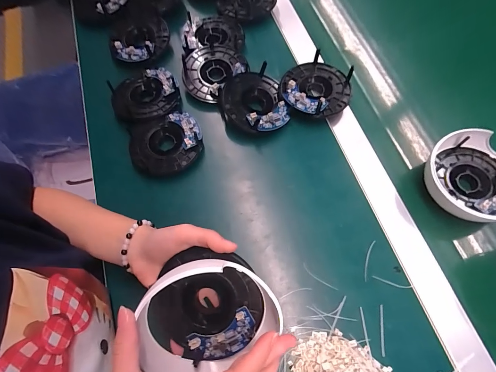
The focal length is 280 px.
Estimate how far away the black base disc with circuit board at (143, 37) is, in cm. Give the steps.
Edges: (110, 40), (169, 40)
Real size ≈ 9.6 cm
Size in the image = 169 - 110 = 59 px
Distance = focal length · real size / size in the image = 280 · 9.6 / 59 = 45.6 cm
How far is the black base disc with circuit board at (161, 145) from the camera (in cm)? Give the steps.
Edges: (128, 145), (203, 145)
Real size ≈ 10.4 cm
Size in the image = 203 - 128 = 75 px
Distance = focal length · real size / size in the image = 280 · 10.4 / 75 = 38.8 cm
